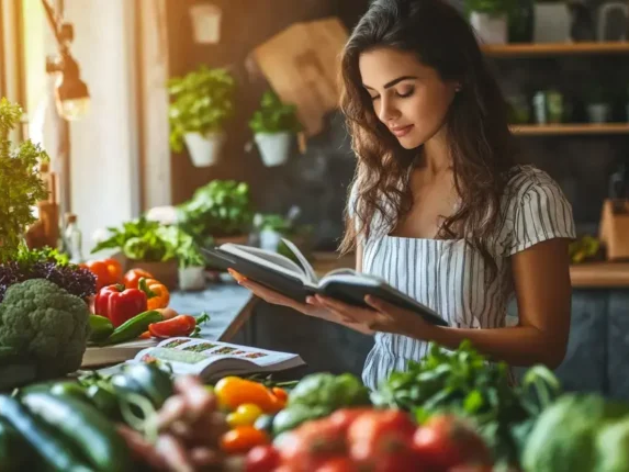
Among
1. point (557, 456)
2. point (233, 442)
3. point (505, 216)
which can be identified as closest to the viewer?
point (557, 456)

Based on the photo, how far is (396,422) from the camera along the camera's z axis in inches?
44.4

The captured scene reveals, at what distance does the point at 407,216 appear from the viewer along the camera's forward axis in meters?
2.48

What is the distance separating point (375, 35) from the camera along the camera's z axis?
2248 mm

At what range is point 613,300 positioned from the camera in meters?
4.17

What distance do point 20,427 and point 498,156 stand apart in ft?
4.60

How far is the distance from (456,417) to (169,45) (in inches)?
155

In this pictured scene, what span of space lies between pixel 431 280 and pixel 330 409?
995 millimetres

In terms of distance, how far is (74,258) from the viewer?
3507mm

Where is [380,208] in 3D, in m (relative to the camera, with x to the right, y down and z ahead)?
(0.17, -0.07, 2.49)

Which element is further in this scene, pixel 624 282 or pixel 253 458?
pixel 624 282

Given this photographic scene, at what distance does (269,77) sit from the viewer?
4.85 meters

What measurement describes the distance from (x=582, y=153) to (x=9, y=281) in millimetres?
3472

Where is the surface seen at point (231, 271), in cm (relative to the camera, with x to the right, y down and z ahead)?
(-19, 8, 215)

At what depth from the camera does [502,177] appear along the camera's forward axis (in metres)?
2.27

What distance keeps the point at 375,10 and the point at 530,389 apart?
118cm

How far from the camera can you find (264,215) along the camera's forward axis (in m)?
4.65

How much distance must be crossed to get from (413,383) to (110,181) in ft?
10.7

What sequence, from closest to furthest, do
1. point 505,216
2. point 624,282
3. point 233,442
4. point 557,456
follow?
point 557,456
point 233,442
point 505,216
point 624,282

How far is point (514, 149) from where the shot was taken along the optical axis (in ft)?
7.69

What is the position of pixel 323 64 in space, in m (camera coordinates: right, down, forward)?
(0.04, -0.87, 4.78)

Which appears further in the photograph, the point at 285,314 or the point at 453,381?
the point at 285,314

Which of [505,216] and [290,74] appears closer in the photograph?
[505,216]
